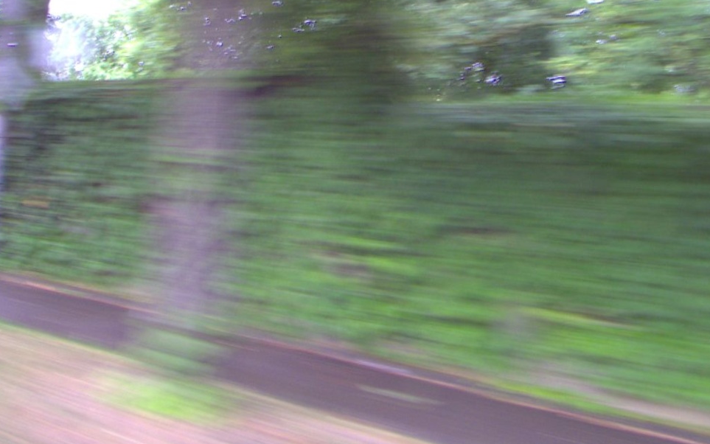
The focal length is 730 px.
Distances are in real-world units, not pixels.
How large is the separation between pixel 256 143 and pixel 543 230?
3.08 meters

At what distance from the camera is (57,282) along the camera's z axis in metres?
8.60

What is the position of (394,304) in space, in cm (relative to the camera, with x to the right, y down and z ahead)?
(37, 76, 710)

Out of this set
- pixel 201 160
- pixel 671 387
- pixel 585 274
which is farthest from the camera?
pixel 585 274

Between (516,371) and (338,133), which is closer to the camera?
(516,371)

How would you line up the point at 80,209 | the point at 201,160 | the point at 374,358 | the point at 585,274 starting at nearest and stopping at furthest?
the point at 201,160
the point at 585,274
the point at 374,358
the point at 80,209

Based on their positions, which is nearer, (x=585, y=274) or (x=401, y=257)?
(x=585, y=274)

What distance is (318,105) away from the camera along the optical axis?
7471mm

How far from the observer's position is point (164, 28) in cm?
846

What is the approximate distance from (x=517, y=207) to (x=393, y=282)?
1334 mm

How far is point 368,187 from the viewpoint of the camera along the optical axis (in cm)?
729

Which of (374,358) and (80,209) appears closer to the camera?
(374,358)

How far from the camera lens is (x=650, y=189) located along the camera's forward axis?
20.3ft

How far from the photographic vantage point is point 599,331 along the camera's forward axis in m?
6.42

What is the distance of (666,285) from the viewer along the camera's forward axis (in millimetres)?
6138

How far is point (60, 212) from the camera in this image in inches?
358

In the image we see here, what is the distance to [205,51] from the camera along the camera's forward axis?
4.22 m

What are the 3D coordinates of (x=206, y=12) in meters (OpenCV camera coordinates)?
(-0.88, -1.19, 4.21)

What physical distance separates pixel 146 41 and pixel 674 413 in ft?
74.5

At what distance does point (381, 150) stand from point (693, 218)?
2718 mm

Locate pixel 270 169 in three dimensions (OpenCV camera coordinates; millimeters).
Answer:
(-921, -550, 7845)

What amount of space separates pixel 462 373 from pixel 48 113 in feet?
20.1

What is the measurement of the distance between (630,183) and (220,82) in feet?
12.3
